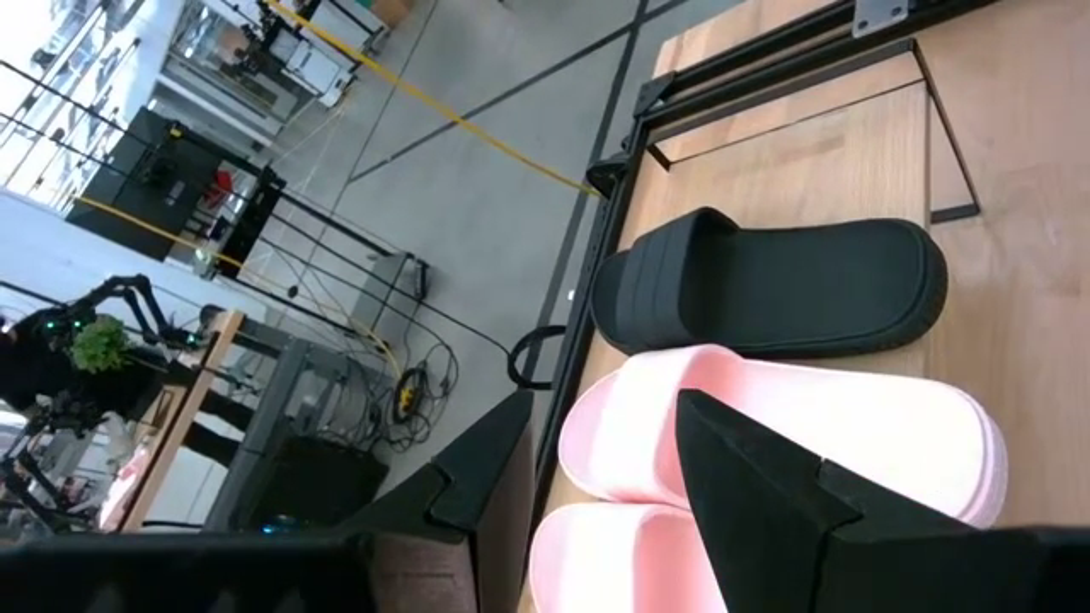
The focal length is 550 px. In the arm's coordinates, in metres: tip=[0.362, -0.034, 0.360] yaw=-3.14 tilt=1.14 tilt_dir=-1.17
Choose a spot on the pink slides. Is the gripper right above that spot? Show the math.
Pink slides: at (801, 418)
Where the gripper would land: below the image
Offset right in the image ≈ -0.011 m
Offset up in the image ≈ 0.077 m
Image right, in the arm's axes = (cos(yaw), sin(yaw)) = (cos(-3.14), sin(-3.14)) = (-1.000, -0.002)
Image up, in the arm's axes = (-sin(yaw), cos(yaw)) = (0.002, -1.000)
Move = offset right · image right + offset up · image up = -0.011 · (-1.000, -0.002) + 0.077 · (0.002, -1.000) = (0.011, -0.077) m
Goal = tip + move = (0.362, -0.034) + (0.011, -0.077) = (0.373, -0.111) m
Length of the move = √(0.011² + (-0.077)²) = 0.078 m
Lined up (within 0.02 m)? 0.078 ≥ 0.02, so no
